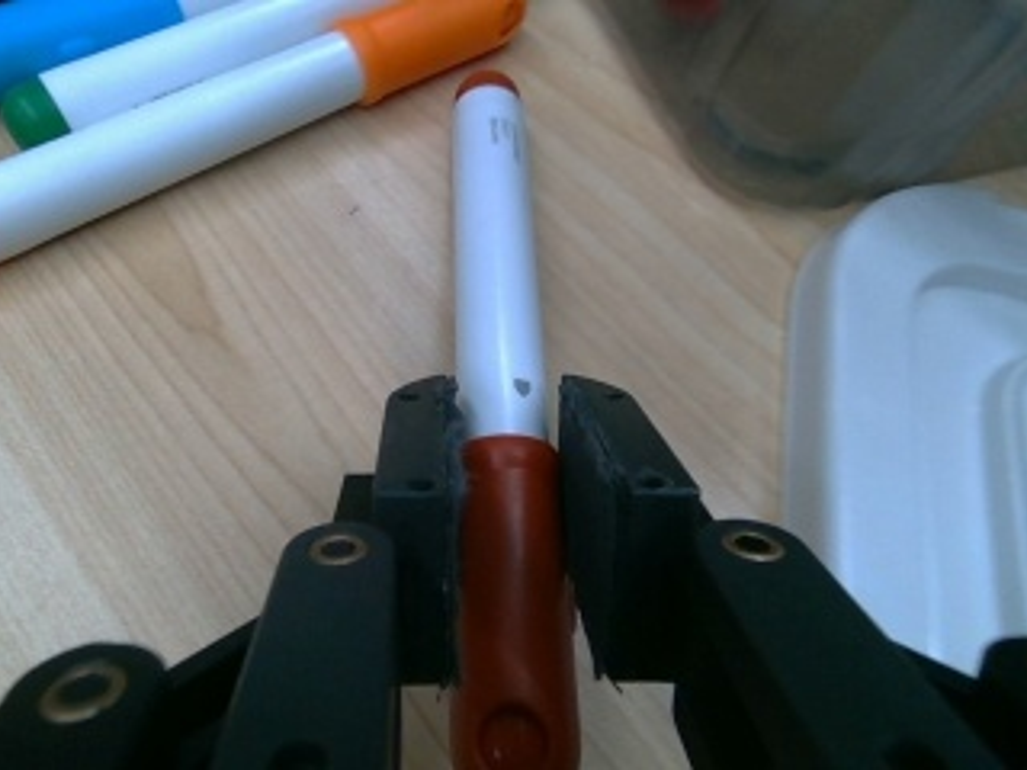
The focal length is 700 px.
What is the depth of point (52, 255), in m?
0.13
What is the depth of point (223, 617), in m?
0.11
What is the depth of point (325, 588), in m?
0.06
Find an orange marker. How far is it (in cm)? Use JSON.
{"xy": [27, 200], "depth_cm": 12.1}
